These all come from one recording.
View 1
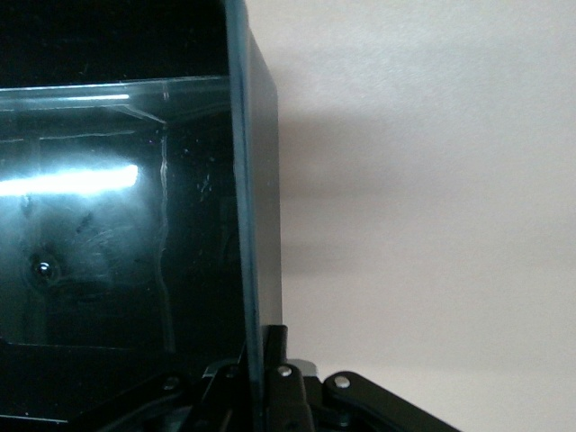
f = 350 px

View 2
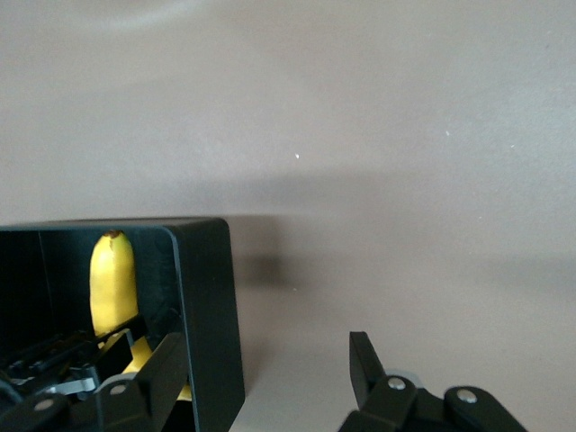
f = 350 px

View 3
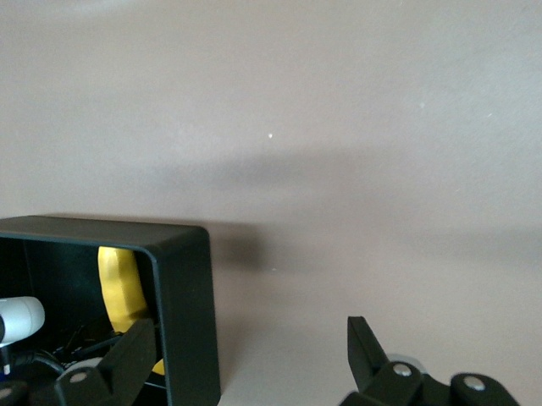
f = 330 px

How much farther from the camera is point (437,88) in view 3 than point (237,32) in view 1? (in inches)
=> 7.2
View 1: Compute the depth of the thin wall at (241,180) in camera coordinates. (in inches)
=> 3.5
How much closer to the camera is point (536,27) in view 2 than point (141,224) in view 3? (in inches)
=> 4.6
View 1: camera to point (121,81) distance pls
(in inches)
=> 7.4
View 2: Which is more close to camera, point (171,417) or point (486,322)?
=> point (486,322)
